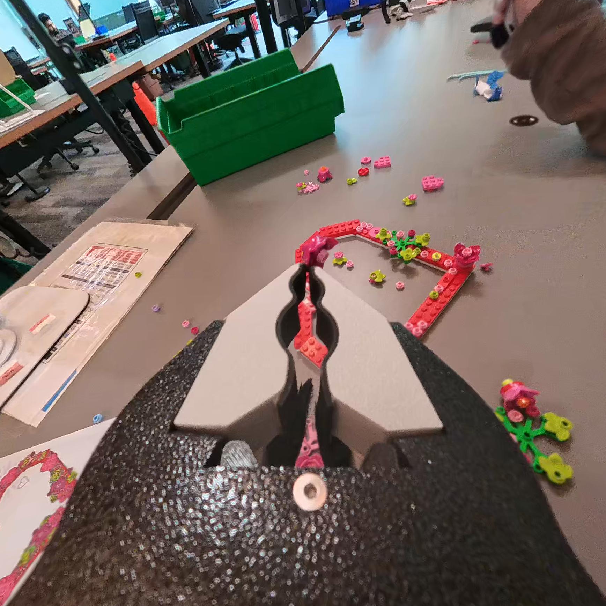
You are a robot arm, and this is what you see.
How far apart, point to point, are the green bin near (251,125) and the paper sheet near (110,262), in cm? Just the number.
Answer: 30.0
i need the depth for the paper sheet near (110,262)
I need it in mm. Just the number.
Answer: 406
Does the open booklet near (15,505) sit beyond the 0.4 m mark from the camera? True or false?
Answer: false
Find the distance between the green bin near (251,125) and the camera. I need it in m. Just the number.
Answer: 0.443
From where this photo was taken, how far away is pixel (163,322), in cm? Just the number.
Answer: 31.5
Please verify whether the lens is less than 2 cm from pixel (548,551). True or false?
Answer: false
